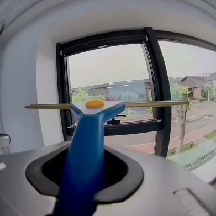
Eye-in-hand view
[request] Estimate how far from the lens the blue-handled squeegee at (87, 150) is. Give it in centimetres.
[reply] 7.2
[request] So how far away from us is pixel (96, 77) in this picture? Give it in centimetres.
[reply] 73.8
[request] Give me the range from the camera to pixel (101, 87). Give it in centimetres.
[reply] 74.7
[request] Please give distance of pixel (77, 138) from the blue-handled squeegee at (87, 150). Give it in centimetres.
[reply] 1.5
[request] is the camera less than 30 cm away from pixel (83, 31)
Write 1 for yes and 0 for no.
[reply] 0
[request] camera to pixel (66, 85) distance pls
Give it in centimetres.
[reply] 66.1
